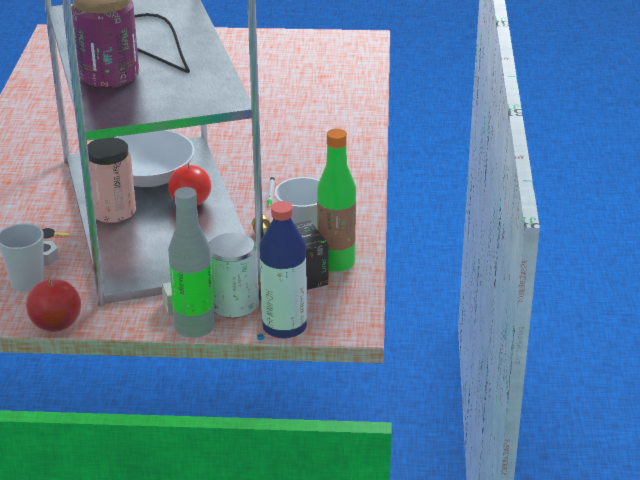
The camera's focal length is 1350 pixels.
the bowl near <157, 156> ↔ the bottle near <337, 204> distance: 1.5 ft.
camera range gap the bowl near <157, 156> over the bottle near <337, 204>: 1.1 ft.
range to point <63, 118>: 7.7 ft.
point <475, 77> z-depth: 9.5 ft.
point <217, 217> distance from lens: 7.3 ft.
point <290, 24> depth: 15.6 ft.
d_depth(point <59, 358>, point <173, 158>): 2.8 ft.
